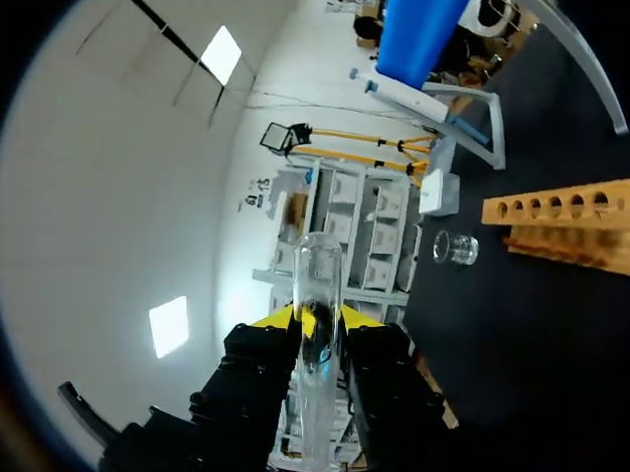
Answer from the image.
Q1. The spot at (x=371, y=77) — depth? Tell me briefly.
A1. Roughly 0.7 feet from the viewpoint.

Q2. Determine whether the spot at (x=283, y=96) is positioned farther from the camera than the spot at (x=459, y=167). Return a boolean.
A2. True

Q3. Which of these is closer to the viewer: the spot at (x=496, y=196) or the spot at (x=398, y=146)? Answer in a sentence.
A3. The nearer one is the spot at (x=496, y=196).

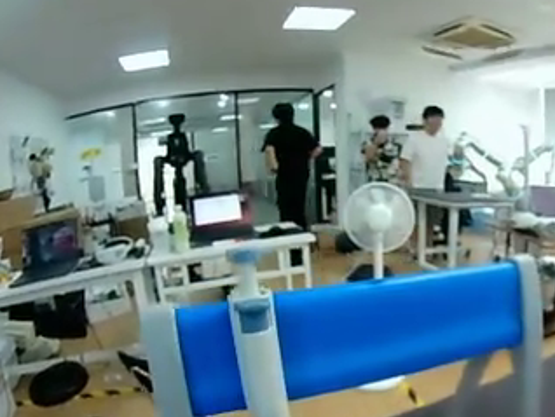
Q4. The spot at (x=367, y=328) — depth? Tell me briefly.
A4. Roughly 0.7 feet from the viewpoint.

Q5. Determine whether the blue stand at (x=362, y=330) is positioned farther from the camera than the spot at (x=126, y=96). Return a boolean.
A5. False

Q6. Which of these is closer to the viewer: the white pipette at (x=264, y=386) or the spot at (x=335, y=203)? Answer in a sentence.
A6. The nearer one is the white pipette at (x=264, y=386).

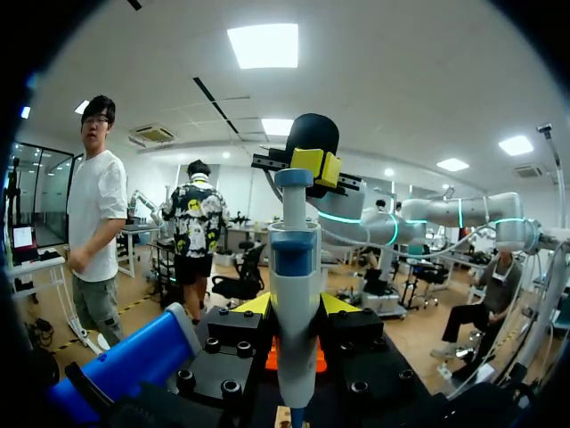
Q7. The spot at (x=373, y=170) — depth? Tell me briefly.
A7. Roughly 14.9 feet from the viewpoint.

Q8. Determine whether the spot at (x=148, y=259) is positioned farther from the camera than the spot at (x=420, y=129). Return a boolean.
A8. True

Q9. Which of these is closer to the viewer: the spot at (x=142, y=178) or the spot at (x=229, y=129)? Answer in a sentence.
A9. The nearer one is the spot at (x=229, y=129).

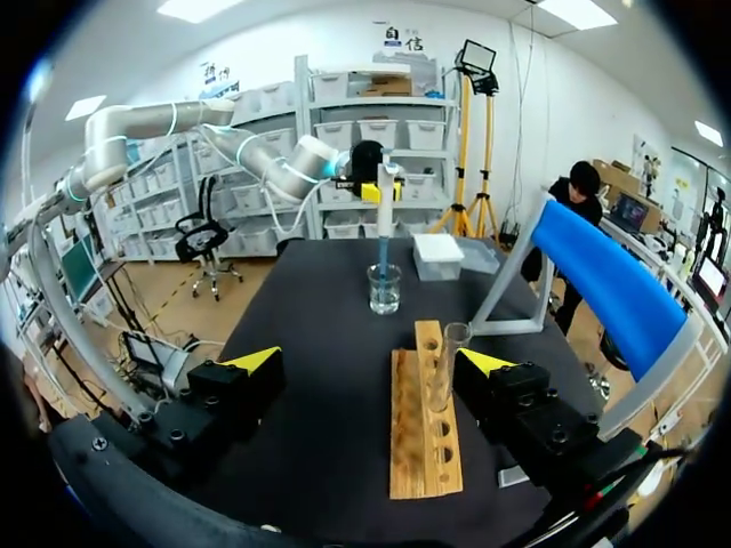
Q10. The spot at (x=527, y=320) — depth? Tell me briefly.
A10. Roughly 1.4 feet from the viewpoint.

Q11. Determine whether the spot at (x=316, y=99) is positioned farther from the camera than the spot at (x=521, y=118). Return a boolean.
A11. False

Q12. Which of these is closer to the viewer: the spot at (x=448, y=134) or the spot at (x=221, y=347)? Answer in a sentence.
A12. The nearer one is the spot at (x=221, y=347).

